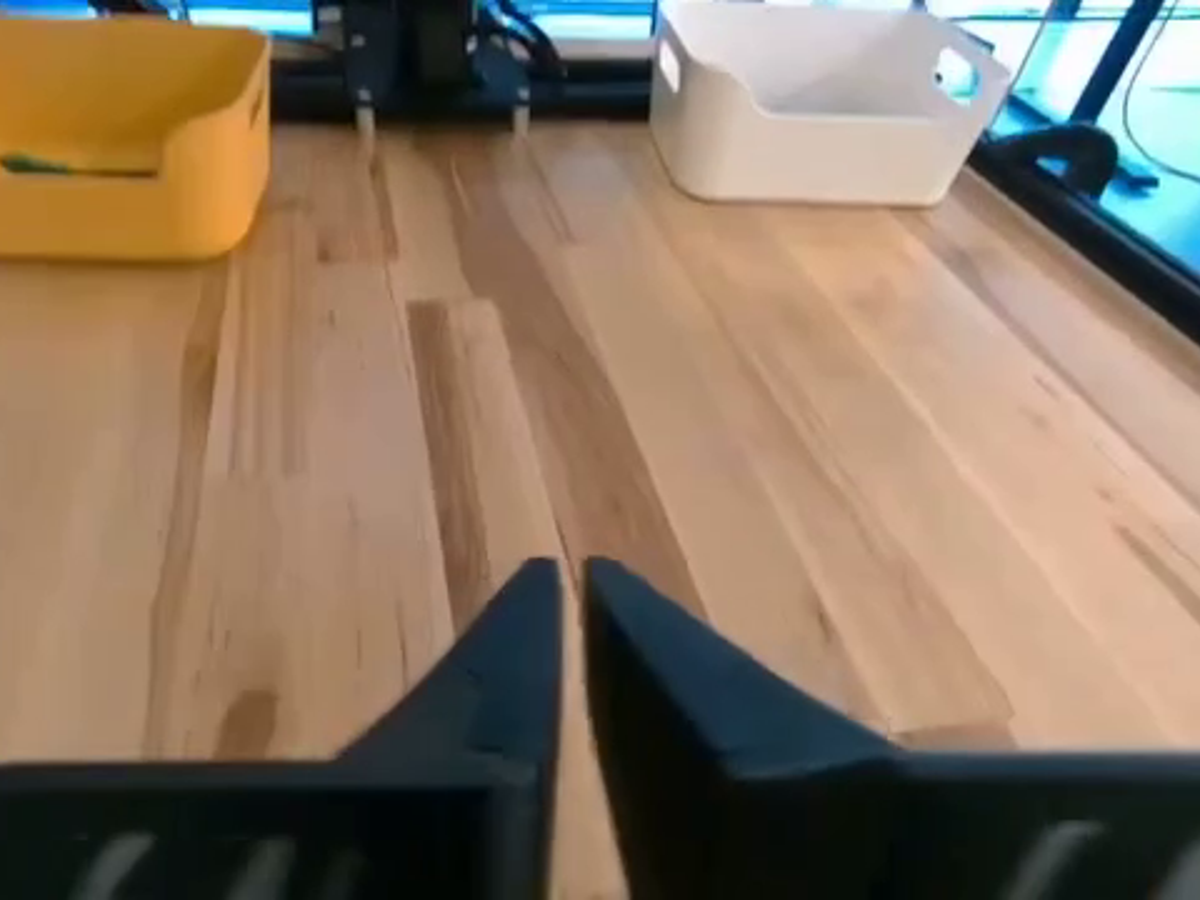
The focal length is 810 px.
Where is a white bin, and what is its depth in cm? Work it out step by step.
Position in the image: (746, 128)
Opposite edges: (654, 96), (994, 116)
Size in pixels = √((994 − 654)² + (116 − 96)²) = 341 px
True size ≈ 20.1 cm
Distance = focal length × true size / size in pixels = 810 × 20.1 / 341 = 47.7 cm
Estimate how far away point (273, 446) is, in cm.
32.6
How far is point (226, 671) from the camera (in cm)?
25.3
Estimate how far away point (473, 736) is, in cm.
6.0
